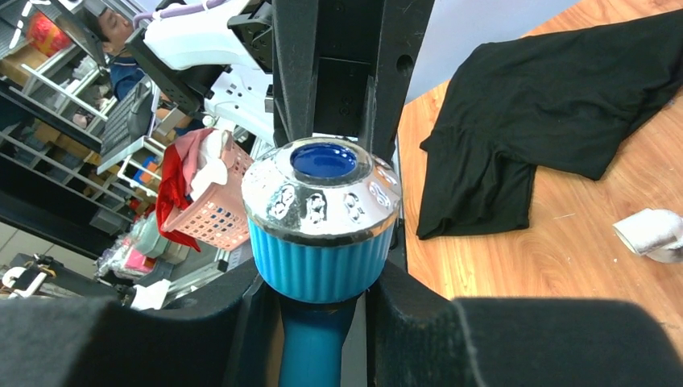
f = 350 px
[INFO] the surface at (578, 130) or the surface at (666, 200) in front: The surface at (666, 200)
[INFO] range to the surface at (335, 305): 9.4 cm
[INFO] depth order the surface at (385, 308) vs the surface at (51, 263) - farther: The surface at (51, 263)
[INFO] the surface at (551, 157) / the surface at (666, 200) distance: 11.9 cm
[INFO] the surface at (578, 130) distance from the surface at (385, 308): 46.6 cm
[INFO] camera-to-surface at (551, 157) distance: 43.2 cm
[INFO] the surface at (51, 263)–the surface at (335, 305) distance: 98.2 cm
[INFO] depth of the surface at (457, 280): 44.5 cm
